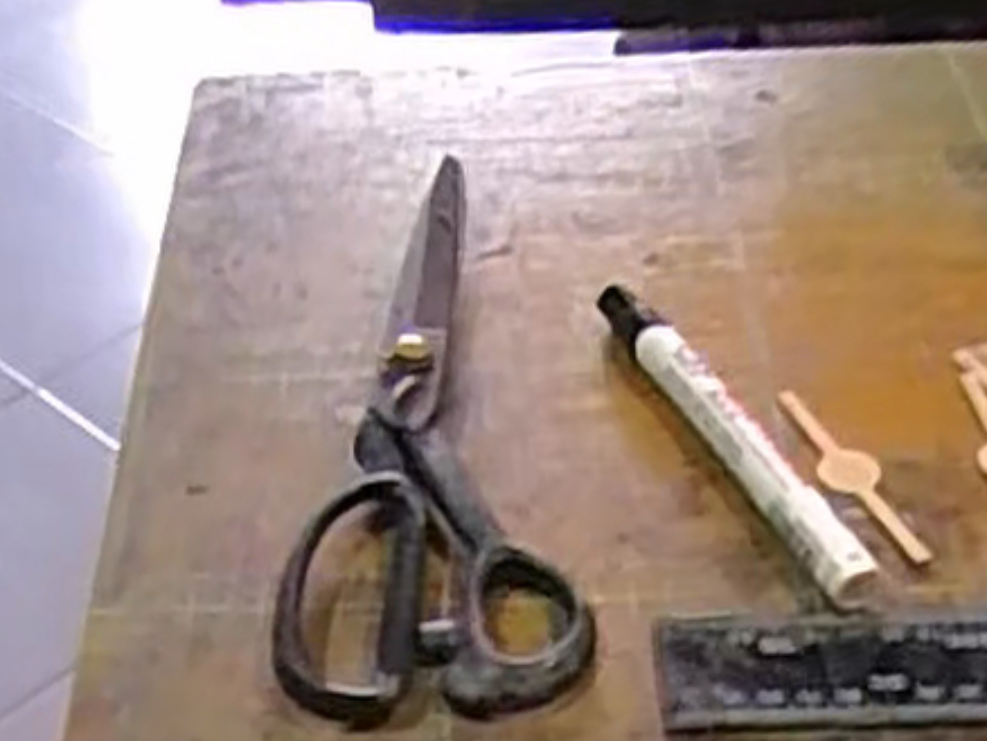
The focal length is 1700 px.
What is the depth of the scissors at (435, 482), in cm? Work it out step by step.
Opposite edges: (434, 172), (582, 681)
Physical size across the view ≈ 16.0 cm
Apparent size = √((582 − 434)² + (681 − 172)²) = 530 px
Depth = focal length × physical size ÷ apparent size = 1700 × 16.0 ÷ 530 = 51.3 cm
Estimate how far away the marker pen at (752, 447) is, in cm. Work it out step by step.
Opposite edges: (610, 284), (864, 593)
Physical size across the view ≈ 11.8 cm
Apparent size = √((864 − 610)² + (593 − 284)²) = 400 px
Depth = focal length × physical size ÷ apparent size = 1700 × 11.8 ÷ 400 = 50.1 cm
